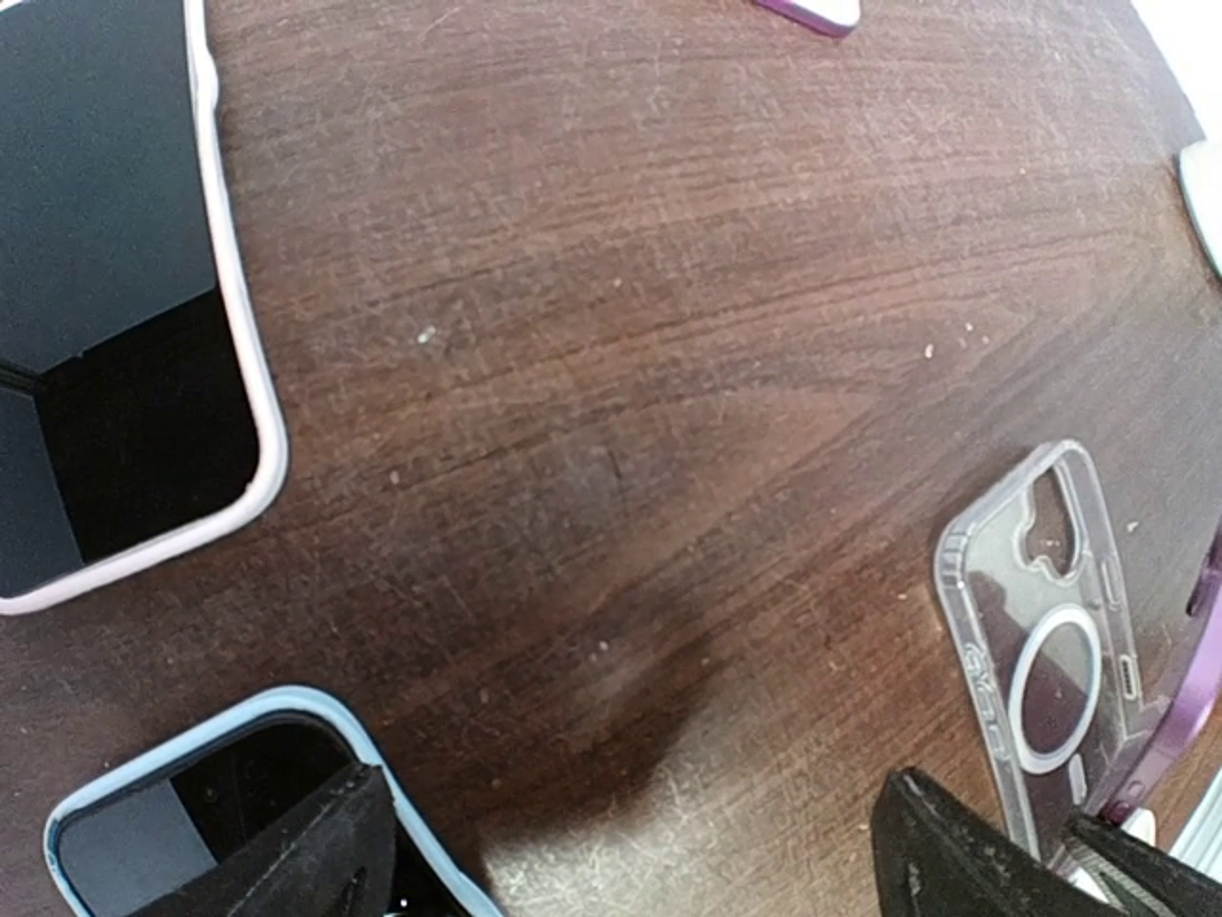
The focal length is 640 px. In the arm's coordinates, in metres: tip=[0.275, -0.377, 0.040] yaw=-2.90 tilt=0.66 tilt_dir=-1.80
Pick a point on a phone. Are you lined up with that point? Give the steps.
Phone: at (142, 425)
Where the gripper would land, going straight down: (584, 760)
Gap right in the image ≈ -0.086 m
Gap up in the image ≈ 0.061 m
Image right, in the arm's axes = (cos(yaw), sin(yaw)) = (cos(-2.90), sin(-2.90)) = (-0.971, -0.239)
Image up, in the arm's axes = (-sin(yaw), cos(yaw)) = (0.239, -0.971)
Move = gap right × image right + gap up × image up = -0.086 × (-0.971, -0.239) + 0.061 × (0.239, -0.971) = (0.098, -0.039) m
Goal = tip + move = (0.275, -0.377) + (0.098, -0.039) = (0.373, -0.416) m
Distance to move = √(0.098² + (-0.039)²) = 0.105 m
Lined up (within 0.02 m)? 0.105 ≥ 0.02, so no
